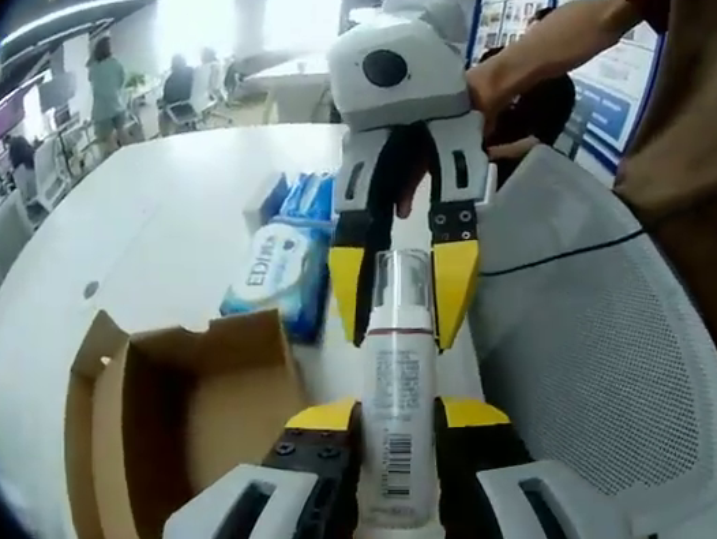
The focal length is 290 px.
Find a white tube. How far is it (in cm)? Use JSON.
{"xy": [397, 482], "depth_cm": 8.3}
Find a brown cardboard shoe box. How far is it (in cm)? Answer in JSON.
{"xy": [169, 407], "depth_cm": 20.0}
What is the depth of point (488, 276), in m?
0.371
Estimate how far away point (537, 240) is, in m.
0.311
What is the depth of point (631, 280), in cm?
19.7
